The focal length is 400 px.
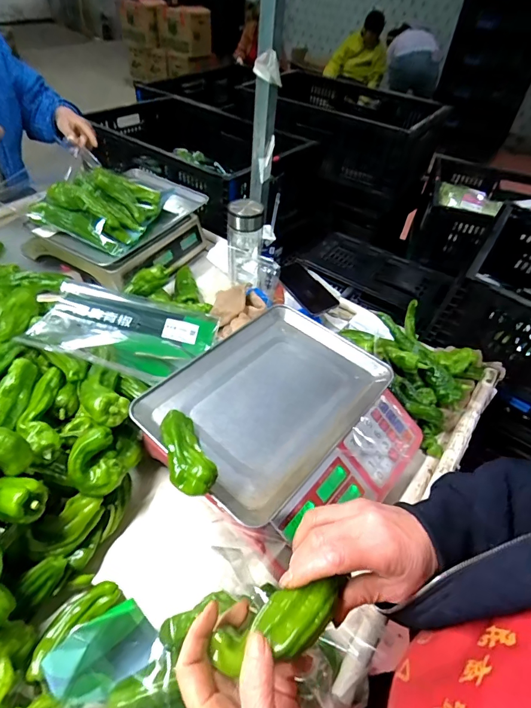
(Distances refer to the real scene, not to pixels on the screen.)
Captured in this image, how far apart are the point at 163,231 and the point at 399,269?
26.48 inches

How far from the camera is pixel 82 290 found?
0.699 meters

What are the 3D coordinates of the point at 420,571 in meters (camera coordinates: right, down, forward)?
(0.120, 0.170, 0.310)

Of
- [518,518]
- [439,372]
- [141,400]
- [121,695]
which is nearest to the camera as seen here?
[518,518]

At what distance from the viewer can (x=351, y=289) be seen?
3.438 ft

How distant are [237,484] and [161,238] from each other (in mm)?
564

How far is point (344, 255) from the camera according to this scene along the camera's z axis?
1.175 meters

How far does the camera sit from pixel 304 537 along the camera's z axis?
1.101 ft

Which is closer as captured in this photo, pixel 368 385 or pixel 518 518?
pixel 518 518

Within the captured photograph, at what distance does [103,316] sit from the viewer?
69.4 cm

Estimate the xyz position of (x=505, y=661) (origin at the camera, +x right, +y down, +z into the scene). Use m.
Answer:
(0.134, 0.172, 0.223)

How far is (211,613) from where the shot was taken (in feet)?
1.018

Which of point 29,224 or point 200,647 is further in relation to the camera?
point 29,224

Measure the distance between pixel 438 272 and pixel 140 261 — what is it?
2.610 feet

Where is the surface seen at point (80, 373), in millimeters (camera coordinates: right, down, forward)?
(-258, 27, 556)

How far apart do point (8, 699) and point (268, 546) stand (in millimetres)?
297

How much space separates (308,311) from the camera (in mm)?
752

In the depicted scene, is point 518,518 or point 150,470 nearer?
point 518,518

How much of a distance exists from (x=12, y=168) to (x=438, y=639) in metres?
1.191

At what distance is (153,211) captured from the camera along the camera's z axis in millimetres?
825

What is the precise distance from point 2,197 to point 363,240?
97.6cm

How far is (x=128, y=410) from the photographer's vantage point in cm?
51.3

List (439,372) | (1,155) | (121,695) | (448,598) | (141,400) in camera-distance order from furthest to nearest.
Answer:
(1,155), (439,372), (141,400), (121,695), (448,598)
